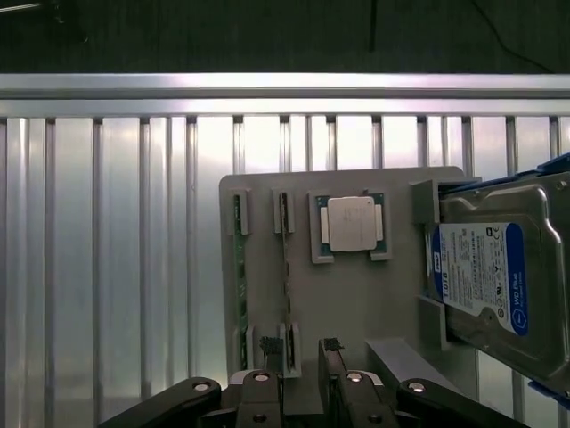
For the hard drive to come early in a sideways sweep across the picture, which side should the sweep start on, right or left?
right
If this photo were mirrored left to right, would the hard drive end up on the right half?
no
